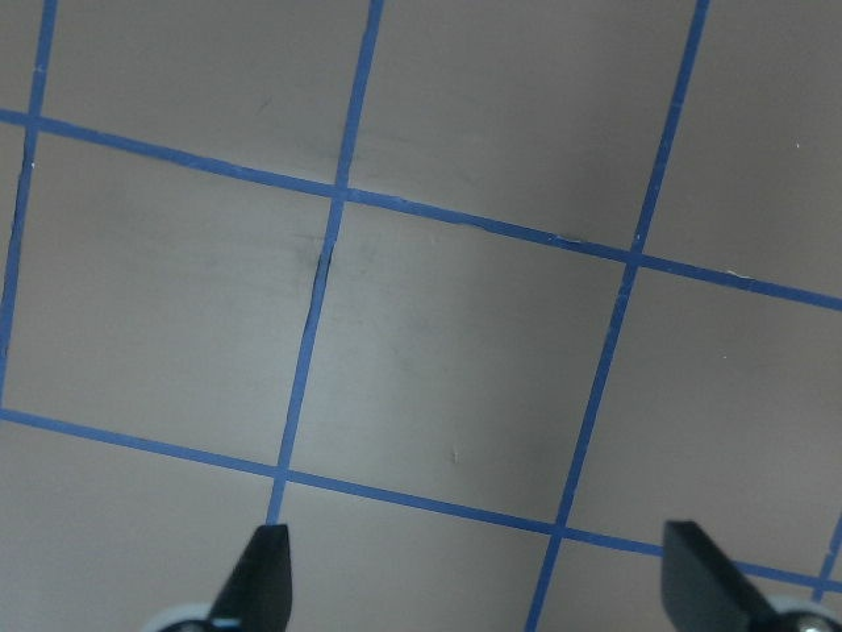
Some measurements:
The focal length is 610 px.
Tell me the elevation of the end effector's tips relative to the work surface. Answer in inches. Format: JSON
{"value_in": 13.3}
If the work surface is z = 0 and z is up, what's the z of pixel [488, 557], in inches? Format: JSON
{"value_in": 0.0}
